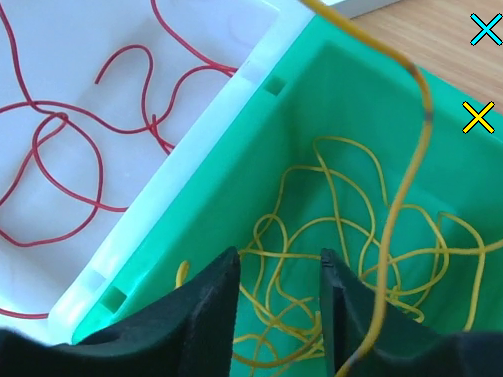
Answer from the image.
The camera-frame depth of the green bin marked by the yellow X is 14.0 centimeters.
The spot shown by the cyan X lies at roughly 23.0 centimeters from the camera.
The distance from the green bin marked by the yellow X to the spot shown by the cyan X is 12.4 centimeters.
